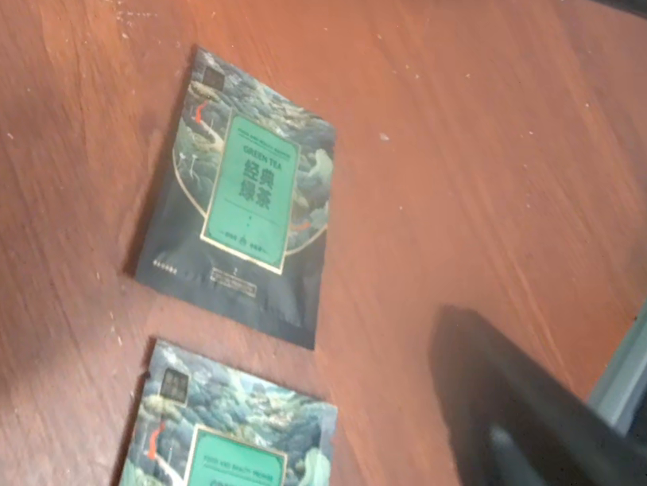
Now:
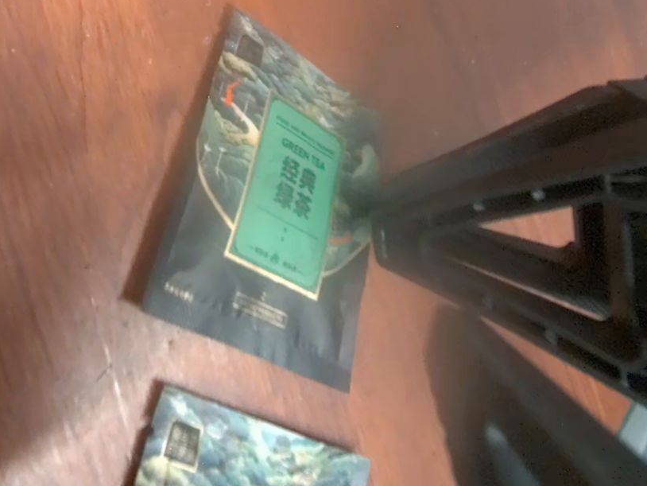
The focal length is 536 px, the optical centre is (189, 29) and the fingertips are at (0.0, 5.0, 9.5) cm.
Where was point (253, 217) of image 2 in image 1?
[222, 208]
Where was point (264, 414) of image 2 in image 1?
[243, 367]
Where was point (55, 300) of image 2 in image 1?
[68, 274]
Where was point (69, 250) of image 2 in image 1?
[78, 237]
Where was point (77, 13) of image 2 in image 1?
[75, 59]
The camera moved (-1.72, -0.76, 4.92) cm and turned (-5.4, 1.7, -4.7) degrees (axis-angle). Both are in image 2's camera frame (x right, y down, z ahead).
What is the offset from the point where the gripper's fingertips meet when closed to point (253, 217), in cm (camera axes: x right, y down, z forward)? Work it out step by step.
Same point in image 1: (222, 208)
Lens distortion: small
Without the rotation = (222, 208) rotated by (5.4, -1.7, 4.7) degrees = (193, 155)
Shift in y = 155 − 217 = -62 px
Pixels from centre = 155 − 29 = 126 px
Depth = (focal length × move down − pixels from centre × move ahead) / shift = (536 × (-0.76) − 126 × 4.92) / (-62) = (-407.36 − 619.92) / (-62) = -1027.28 / (-62) = 16.6 cm
Right of the camera ≈ 2.0 cm
Down from the camera ≈ 5.4 cm
From the fingertips = (right, down, depth) − fingertips = (2.0, 5.4, 16.6) − (0.0, 5.0, 9.5) = (2.0, 0.4, 7.1) cm
If I closed now, would that point be between the fingertips? no
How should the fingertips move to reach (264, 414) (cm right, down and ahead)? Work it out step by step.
Same point in image 1: (243, 367)
Lens distortion: small
Without the rotation = (243, 367) rotated by (5.4, -1.7, 4.7) degrees = (200, 302)
Shift in y = 302 − 414 = -112 px
Pixels from centre = 302 − 29 = 273 px
Depth = (focal length × move down − pixels from centre × move ahead) / shift = (536 × (-0.76) − 273 × 4.92) / (-112) = (-407.36 − 1343.16) / (-112) = -1750.52 / (-112) = 15.6 cm
Right of the camera ≈ 2.2 cm
Down from the camera ≈ 10.5 cm
From the fingertips = (right, down, depth) − fingertips = (2.2, 10.5, 15.6) − (0.0, 5.0, 9.5) = (2.2, 5.5, 6.1) cm
If I closed now, would that point be between the fingertips? no
